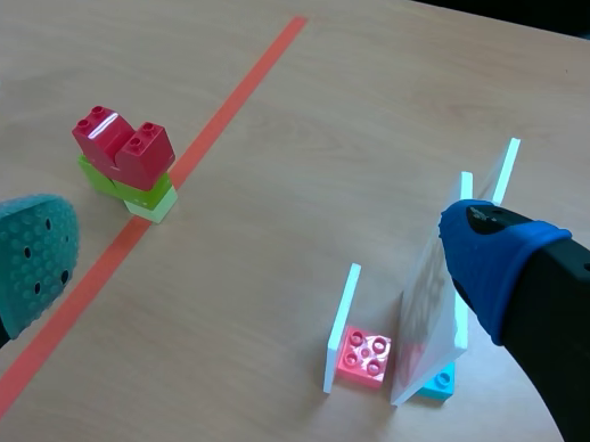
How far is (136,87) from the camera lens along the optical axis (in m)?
0.501

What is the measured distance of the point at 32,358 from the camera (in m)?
0.334

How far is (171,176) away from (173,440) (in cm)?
23.0

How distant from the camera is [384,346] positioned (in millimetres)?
316

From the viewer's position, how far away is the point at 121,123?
0.340 m

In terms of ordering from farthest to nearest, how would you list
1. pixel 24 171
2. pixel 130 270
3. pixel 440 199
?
pixel 24 171, pixel 440 199, pixel 130 270

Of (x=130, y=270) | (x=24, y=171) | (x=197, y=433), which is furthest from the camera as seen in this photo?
(x=24, y=171)

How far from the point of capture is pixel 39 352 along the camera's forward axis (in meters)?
0.336

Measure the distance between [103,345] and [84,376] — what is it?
24mm

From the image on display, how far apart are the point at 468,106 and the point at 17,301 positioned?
471 mm

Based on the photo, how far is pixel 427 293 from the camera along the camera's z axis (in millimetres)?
256

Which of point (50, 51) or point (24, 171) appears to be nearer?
point (24, 171)

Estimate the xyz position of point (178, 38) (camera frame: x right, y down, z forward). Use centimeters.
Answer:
(-14.6, -22.9, 55.0)

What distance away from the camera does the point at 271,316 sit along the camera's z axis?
1.142ft

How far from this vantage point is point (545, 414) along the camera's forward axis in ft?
0.997

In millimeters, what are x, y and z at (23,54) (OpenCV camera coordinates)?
(-335, -206, 541)

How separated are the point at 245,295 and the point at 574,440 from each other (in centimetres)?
29.6

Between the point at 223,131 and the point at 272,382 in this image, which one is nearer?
the point at 272,382

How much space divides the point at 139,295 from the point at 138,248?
4.4cm

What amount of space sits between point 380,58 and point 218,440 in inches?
16.95

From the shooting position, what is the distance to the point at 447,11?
57.0cm

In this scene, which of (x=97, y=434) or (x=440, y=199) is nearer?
(x=97, y=434)

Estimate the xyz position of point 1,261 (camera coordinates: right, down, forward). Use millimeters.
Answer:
(-57, 8, 87)
